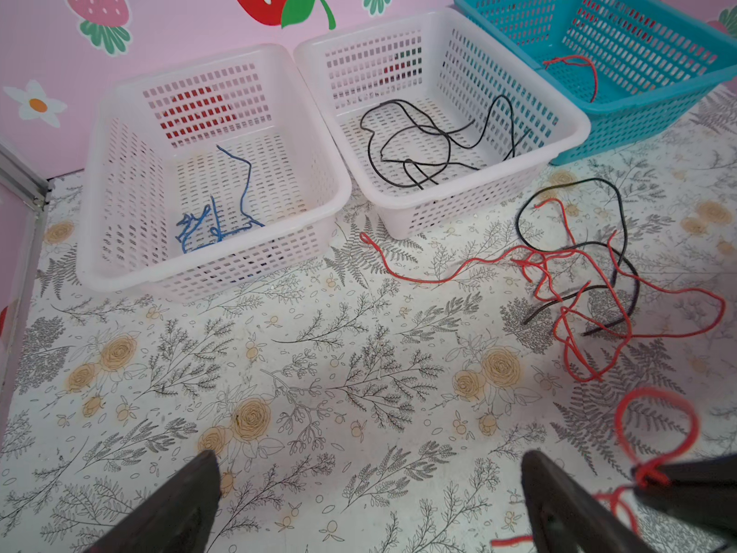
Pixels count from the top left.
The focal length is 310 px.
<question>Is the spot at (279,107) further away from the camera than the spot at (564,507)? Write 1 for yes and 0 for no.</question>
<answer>1</answer>
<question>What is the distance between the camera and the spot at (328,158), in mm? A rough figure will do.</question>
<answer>343</answer>
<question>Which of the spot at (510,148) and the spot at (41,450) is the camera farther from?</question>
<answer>spot at (510,148)</answer>
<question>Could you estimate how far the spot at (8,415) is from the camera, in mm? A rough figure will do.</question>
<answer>336</answer>
